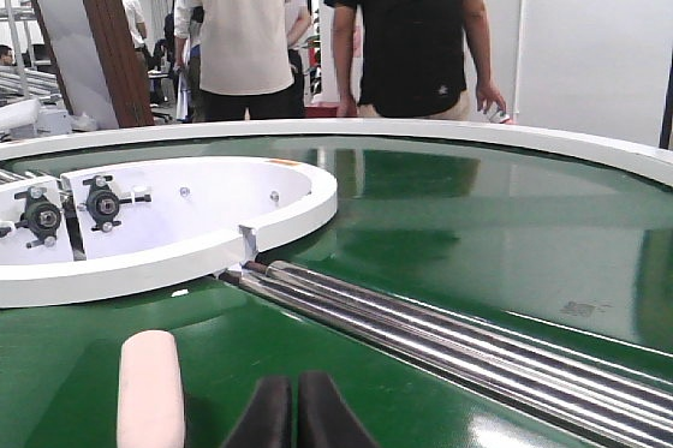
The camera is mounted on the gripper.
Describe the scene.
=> A green, shiny curved surface with white rims fills most of the view, with metal rollers running across it and a pale pink rounded object near the front. Dark gripper fingers show at the bottom edge. Several people stand in the background of what looks like a workshop or factory.
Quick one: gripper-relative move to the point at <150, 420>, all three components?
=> 73 mm to the left, 124 mm down and 174 mm forward to get there.
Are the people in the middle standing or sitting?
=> They are standing.
